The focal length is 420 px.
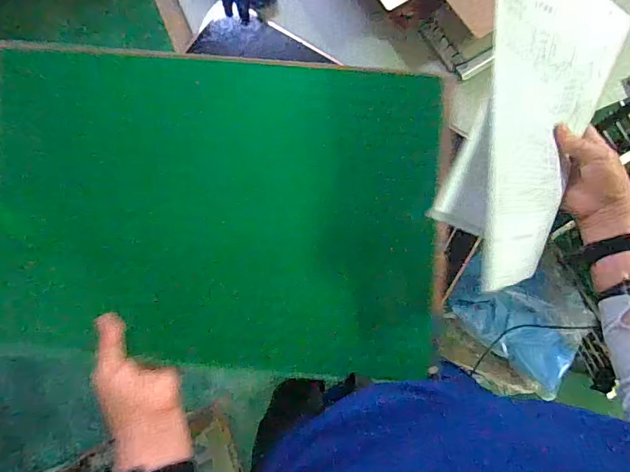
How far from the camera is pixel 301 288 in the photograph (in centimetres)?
54.9

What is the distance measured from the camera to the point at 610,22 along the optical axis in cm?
45.3

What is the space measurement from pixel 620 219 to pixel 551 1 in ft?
0.83

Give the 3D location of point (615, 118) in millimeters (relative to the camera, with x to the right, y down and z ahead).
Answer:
(887, -349, 1155)

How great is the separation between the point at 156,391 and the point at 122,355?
5.3 centimetres

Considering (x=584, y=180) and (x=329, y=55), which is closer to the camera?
(x=584, y=180)

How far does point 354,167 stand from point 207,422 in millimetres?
355

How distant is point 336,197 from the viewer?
565mm

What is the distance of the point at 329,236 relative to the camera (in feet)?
1.84

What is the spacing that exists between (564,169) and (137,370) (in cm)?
53.7

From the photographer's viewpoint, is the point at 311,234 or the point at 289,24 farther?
the point at 289,24

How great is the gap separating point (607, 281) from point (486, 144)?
23.7 cm

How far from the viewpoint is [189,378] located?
19.09 inches

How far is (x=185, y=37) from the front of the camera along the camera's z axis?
0.71 meters

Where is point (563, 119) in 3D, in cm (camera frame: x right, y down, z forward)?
(29.3, -13.8, 46.5)

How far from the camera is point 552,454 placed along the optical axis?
356 millimetres

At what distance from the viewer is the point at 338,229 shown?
0.56m

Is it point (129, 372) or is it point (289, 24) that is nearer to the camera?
point (129, 372)

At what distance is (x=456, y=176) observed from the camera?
0.38m

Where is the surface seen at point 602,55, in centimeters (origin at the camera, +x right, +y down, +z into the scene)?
(33.9, -21.3, 46.1)

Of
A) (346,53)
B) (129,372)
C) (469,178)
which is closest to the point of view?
(469,178)

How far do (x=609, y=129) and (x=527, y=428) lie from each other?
3.865 ft

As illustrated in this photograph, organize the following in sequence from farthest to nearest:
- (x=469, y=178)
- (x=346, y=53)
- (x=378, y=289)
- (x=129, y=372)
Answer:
(x=346, y=53)
(x=378, y=289)
(x=129, y=372)
(x=469, y=178)
